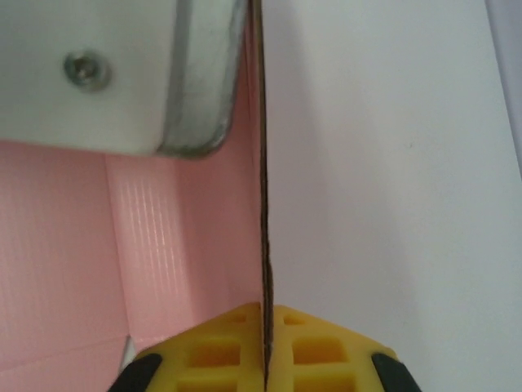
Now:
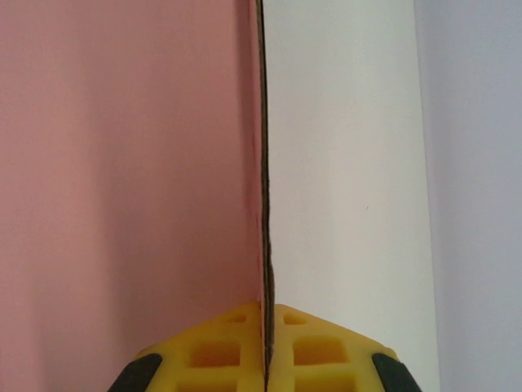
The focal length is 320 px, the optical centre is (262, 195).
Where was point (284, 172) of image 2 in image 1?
[297, 127]
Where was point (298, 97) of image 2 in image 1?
[303, 52]
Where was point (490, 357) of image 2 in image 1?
out of view
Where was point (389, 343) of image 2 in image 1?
[460, 282]
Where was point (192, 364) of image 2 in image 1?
on the gripper
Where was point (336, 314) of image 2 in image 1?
[381, 254]
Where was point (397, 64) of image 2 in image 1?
out of view
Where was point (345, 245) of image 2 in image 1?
[384, 187]
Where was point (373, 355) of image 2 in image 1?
on the gripper
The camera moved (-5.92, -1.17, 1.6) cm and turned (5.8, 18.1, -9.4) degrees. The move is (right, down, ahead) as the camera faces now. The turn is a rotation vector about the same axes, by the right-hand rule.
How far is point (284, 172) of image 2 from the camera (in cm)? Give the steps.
In image 1: (297, 127)
Lens distortion: small
With the camera's turn undone = (297, 127) rotated by (-5.8, -18.1, 9.4) degrees = (204, 158)
Parallax in x = 204 - 284 = -80 px
Pixels from centre = 204 - 262 = -58 px
Depth = (focal length * move right - pixels from centre * move ahead) / parallax = (320 * (-5.92) - (-58) * 1.6) / (-80) = (-1894.4 - (-92.8)) / (-80) = -1801.6 / (-80) = 22.5 cm
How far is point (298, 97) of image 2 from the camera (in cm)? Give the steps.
In image 1: (303, 52)
Lens distortion: small
With the camera's turn undone = (303, 52) rotated by (-5.8, -18.1, 9.4) degrees = (221, 90)
Parallax in x = 221 - 298 = -77 px
Pixels from centre = 221 - 262 = -41 px
Depth = (focal length * move right - pixels from centre * move ahead) / parallax = (320 * (-5.92) - (-41) * 1.6) / (-77) = (-1894.4 - (-65.6)) / (-77) = -1828.8 / (-77) = 23.8 cm
